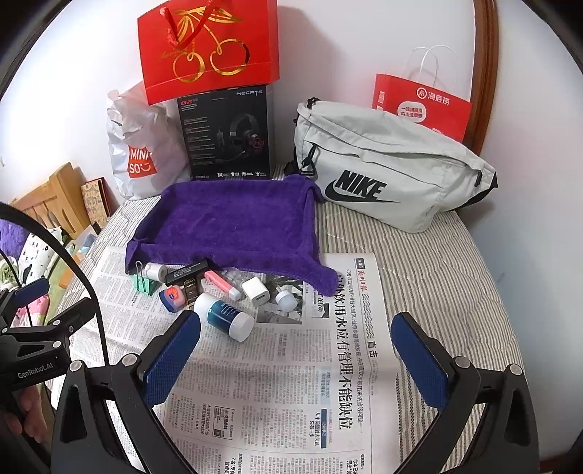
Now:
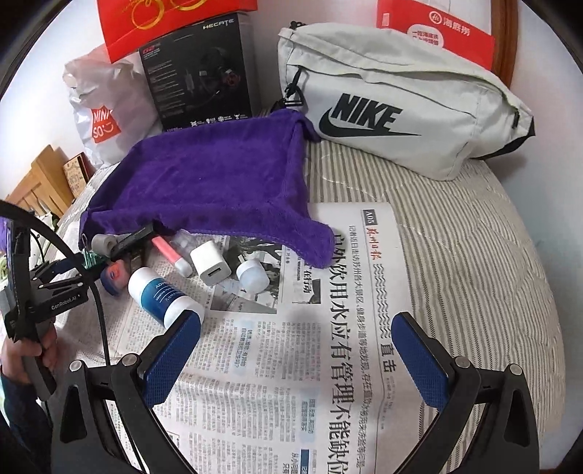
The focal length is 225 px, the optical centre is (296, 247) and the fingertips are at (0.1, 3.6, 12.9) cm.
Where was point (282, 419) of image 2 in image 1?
[309, 388]
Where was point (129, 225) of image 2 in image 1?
[180, 259]
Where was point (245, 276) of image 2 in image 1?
[282, 301]
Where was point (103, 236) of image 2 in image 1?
[156, 265]
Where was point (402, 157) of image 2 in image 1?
[385, 218]
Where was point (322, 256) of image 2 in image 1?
[330, 289]
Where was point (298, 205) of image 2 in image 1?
[314, 256]
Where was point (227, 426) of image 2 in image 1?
[272, 396]
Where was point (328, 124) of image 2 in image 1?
[332, 191]
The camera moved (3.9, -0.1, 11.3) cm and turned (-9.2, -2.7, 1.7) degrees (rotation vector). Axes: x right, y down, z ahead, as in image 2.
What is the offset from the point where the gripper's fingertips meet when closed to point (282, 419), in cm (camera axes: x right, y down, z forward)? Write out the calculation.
In image 1: (309, 388)
Lens distortion: too large to triangulate
Depth: about 12.7 cm
Right of the camera: about -1.0 cm
Down from the camera: about 12.3 cm
From the fingertips = (right, down, depth) - fingertips = (-1.0, 12.3, 12.7) - (0.1, 3.6, 12.9) = (-1.1, 8.7, -0.2) cm
Between the fingers? no
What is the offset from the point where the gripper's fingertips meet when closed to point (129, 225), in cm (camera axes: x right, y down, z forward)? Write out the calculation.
In image 1: (180, 259)
Lens distortion: too large to triangulate
Depth: about 22.6 cm
Right of the camera: about -21.2 cm
Down from the camera: about -2.7 cm
From the fingertips = (right, down, depth) - fingertips = (-21.2, -2.7, 22.6) - (0.1, 3.6, 12.9) = (-21.3, -6.3, 9.7) cm
Between the fingers? no
